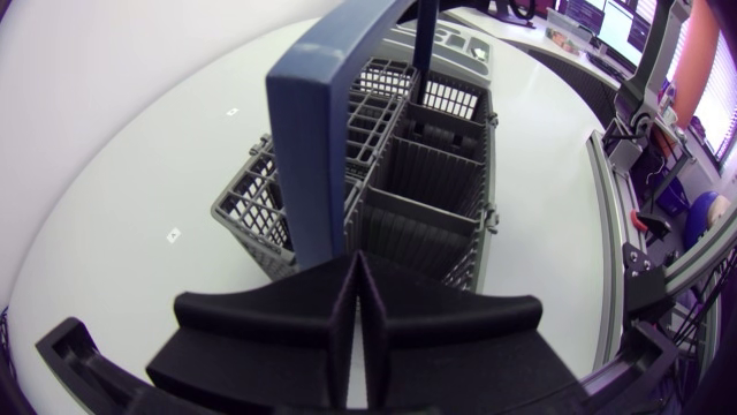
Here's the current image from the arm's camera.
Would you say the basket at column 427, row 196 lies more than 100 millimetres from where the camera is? yes
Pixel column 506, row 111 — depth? 415 millimetres
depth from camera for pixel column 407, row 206 171 millimetres
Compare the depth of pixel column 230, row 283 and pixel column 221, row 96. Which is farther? pixel column 221, row 96
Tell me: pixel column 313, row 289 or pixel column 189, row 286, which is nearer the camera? pixel column 313, row 289
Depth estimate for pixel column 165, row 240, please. 241 millimetres
